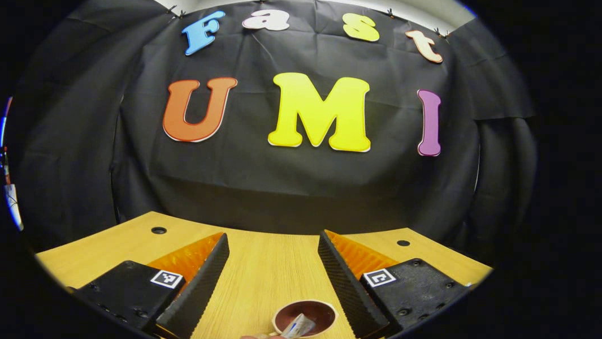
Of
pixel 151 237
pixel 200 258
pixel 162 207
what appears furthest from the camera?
pixel 162 207

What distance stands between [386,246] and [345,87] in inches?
24.23

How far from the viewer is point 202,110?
0.533m

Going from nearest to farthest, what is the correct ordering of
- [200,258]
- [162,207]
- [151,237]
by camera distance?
[200,258] → [151,237] → [162,207]

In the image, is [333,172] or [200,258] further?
[333,172]

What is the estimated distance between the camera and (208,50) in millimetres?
514

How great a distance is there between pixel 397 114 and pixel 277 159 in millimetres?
470

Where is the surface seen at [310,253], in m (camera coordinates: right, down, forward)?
(0.033, 0.258, 0.445)

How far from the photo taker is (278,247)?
463 mm

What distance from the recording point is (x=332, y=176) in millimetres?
571

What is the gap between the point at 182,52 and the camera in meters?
0.502

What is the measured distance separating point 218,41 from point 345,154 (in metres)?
0.728

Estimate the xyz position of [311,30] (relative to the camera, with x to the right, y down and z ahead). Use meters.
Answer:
(0.073, -0.648, 0.537)

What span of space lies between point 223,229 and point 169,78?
70.8cm

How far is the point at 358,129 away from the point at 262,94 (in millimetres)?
348

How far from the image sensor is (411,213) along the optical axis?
590 mm

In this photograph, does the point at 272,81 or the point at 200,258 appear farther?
the point at 272,81

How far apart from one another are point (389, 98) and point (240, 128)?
1.799ft

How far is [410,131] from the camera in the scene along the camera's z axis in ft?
1.853

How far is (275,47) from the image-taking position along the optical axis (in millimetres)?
537

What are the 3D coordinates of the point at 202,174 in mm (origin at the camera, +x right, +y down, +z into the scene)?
(-322, 22, 532)

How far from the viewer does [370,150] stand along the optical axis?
1.889 ft

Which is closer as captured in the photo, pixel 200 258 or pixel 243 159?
pixel 200 258
